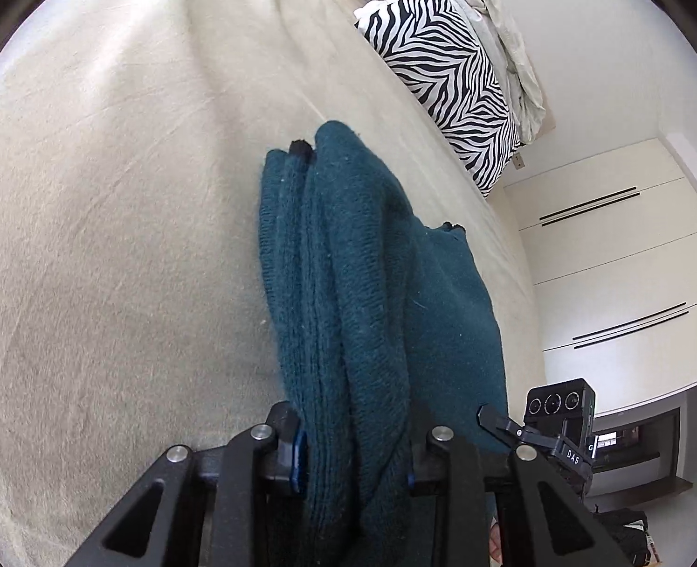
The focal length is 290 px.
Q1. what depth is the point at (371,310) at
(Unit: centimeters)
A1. Roughly 8.5 centimeters from the viewpoint.

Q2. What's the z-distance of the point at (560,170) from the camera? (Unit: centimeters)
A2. Maybe 187.5 centimeters.

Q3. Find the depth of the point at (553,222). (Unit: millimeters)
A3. Somewhere near 1841 millimeters.

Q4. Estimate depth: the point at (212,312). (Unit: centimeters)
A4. Somewhere near 8.0 centimeters.

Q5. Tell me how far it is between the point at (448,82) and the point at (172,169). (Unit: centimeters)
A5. They're about 67.4 centimeters apart.

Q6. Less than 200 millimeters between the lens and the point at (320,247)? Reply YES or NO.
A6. YES

